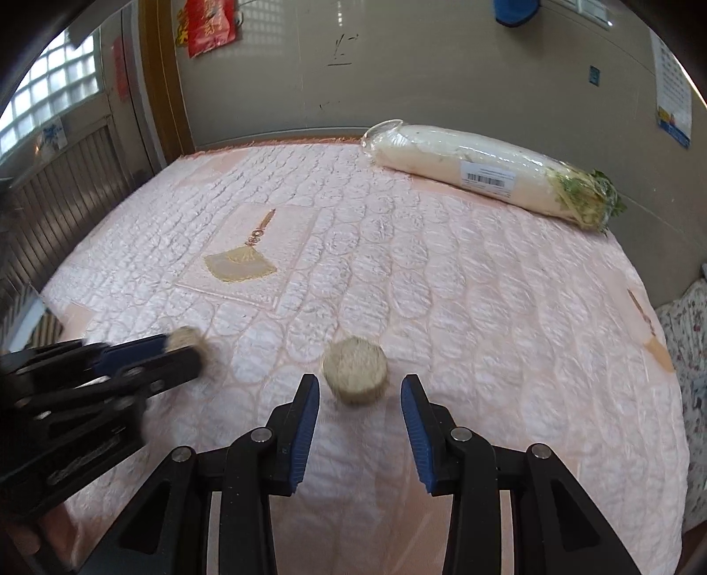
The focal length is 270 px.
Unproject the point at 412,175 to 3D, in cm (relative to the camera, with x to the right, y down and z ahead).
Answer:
(6.9, -16.5, 29.1)

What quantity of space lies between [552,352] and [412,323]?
9.6cm

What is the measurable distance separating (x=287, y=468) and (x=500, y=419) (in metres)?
0.109

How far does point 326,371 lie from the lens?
0.124m

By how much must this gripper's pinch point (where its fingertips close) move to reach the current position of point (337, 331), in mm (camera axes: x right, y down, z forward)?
(-12, -26, 31)

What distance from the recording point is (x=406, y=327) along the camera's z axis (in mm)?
160

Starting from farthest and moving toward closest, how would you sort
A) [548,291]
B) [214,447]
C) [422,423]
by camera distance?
1. [548,291]
2. [214,447]
3. [422,423]

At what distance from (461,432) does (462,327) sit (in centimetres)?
9.3

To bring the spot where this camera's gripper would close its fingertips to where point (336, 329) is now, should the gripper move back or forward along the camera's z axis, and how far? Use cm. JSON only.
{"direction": "forward", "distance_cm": 3.2}

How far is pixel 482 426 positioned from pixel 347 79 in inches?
24.99

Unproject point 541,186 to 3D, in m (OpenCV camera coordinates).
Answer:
(0.193, -0.132, 0.209)

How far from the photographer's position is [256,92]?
459mm

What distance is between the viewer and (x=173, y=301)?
0.181 m

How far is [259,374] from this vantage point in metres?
0.143

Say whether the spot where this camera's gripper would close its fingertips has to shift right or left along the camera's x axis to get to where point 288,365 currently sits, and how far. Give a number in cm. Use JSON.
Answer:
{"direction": "left", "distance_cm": 3.8}

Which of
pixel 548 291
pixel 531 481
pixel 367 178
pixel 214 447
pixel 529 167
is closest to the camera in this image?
pixel 531 481

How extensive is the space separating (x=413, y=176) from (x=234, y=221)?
0.686 feet

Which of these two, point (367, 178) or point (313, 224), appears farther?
point (367, 178)

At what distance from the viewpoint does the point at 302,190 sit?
28.0cm

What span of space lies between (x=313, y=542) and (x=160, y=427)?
10.5 cm

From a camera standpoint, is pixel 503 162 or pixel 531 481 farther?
pixel 503 162

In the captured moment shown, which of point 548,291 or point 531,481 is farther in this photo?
point 548,291

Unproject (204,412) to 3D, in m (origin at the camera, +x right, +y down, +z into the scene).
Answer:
(-0.083, 0.054, 0.127)

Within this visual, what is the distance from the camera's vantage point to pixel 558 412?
0.115 m

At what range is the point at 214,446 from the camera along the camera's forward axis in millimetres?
115

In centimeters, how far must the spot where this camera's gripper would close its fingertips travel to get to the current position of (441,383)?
4.5

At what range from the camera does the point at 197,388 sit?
0.446ft
